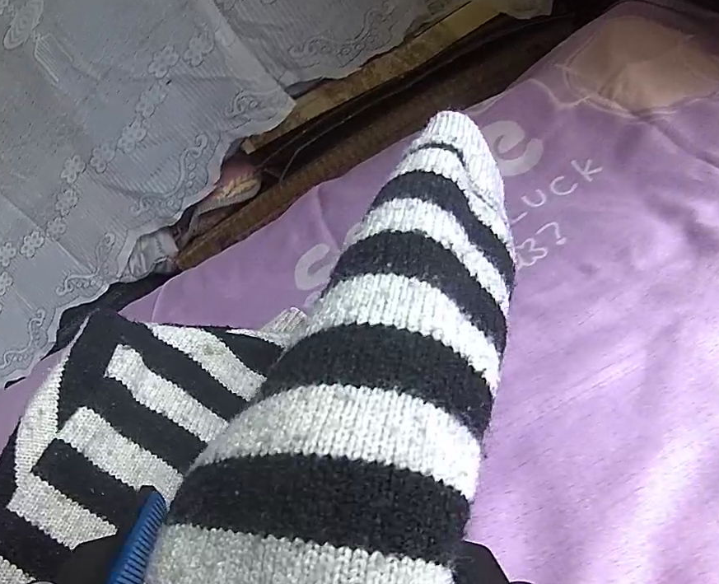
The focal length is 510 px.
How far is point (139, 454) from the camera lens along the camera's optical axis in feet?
0.447

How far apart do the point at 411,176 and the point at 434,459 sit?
77 mm

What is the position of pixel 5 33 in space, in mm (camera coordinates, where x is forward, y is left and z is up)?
(582, 528, 442)

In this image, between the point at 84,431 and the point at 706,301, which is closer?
the point at 84,431

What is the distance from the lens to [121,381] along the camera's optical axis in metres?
0.152

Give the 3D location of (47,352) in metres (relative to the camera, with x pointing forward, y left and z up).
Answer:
(0.816, 0.582, -0.099)

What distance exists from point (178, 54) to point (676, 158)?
0.600 meters

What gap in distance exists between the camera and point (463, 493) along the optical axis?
0.259ft

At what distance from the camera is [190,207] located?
2.405 ft

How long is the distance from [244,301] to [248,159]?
0.358 metres

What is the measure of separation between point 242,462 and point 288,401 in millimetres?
13

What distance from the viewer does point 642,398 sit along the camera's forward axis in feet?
0.603

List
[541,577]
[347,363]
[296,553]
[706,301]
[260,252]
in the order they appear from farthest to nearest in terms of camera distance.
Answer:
[260,252], [706,301], [541,577], [347,363], [296,553]

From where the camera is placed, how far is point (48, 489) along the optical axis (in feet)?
0.365

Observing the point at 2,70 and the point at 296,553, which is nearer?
the point at 296,553

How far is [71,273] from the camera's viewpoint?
2.525ft

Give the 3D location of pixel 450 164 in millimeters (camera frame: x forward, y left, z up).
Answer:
(133, -25, 35)

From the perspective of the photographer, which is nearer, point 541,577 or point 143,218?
point 541,577

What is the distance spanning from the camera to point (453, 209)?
0.391 feet

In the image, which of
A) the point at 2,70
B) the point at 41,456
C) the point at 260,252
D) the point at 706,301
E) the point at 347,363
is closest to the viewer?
the point at 347,363

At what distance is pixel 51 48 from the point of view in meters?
0.599

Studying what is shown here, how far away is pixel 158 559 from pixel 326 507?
35mm

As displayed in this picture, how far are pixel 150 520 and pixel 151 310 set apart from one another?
0.526 meters
